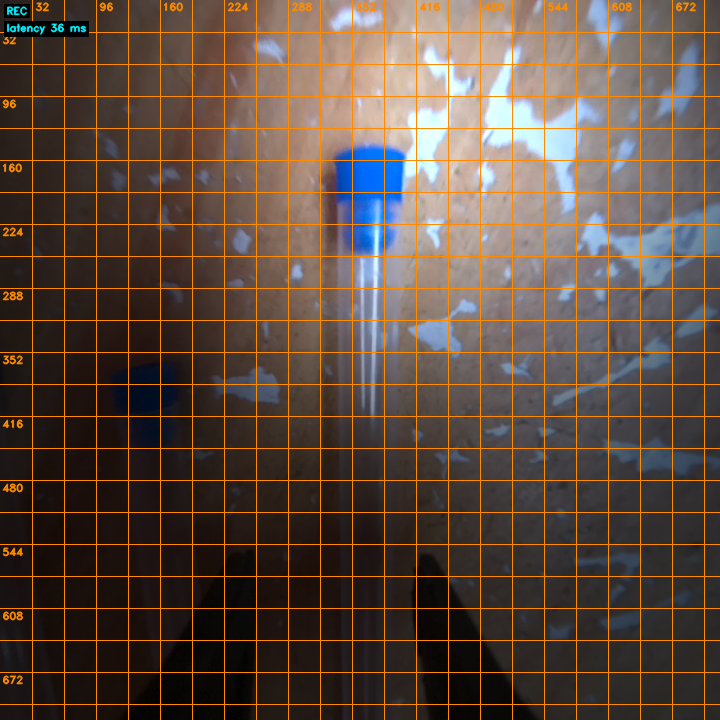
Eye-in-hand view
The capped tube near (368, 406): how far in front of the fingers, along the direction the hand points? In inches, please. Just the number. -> 1.1
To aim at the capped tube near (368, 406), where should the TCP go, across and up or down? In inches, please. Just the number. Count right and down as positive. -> [0.3, -1.0]
